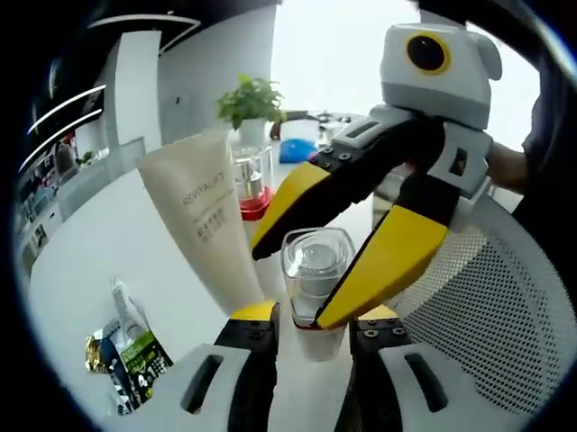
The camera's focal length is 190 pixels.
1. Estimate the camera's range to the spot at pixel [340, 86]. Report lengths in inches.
65.7 inches
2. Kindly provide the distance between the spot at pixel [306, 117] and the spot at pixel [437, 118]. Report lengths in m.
1.187 metres
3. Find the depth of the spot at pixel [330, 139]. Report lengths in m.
0.929 metres
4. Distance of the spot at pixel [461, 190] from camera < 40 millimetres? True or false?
False
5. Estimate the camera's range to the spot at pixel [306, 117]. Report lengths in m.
1.101 metres
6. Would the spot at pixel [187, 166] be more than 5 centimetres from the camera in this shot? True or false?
True
